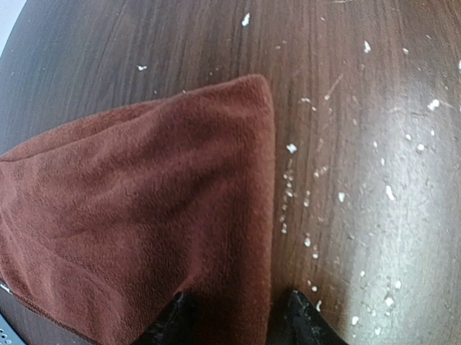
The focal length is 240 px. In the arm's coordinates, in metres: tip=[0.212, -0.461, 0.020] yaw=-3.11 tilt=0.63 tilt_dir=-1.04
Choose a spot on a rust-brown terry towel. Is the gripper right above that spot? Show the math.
Rust-brown terry towel: pixel (135, 205)
Spot straight below the gripper: (241, 301)
Error right in the picture: about -0.055 m
Error up in the picture: about 0.043 m
Picture right, in the arm's axes = (cos(yaw), sin(yaw)) = (cos(-3.11), sin(-3.11)) = (-1.000, -0.032)
Picture up, in the arm's axes = (-sin(yaw), cos(yaw)) = (0.032, -1.000)
Move = error right * picture right + error up * picture up = -0.055 * (-1.000, -0.032) + 0.043 * (0.032, -1.000) = (0.056, -0.041) m
New position = tip + move = (0.212, -0.461) + (0.056, -0.041) = (0.268, -0.502) m
Length of the move = sqrt(0.056^2 + (-0.041)^2) = 0.069 m
Lined up (within 0.02 m)? 0.069 >= 0.02, so no
